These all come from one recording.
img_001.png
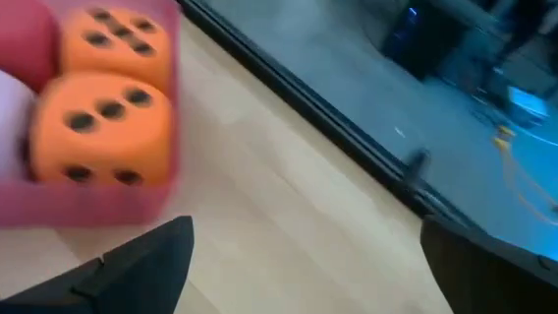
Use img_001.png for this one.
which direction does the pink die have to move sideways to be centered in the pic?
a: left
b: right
b

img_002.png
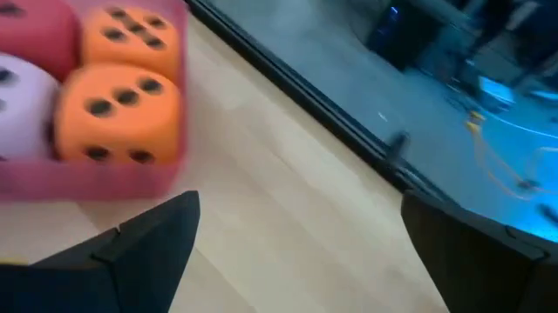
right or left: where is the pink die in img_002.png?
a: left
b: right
a

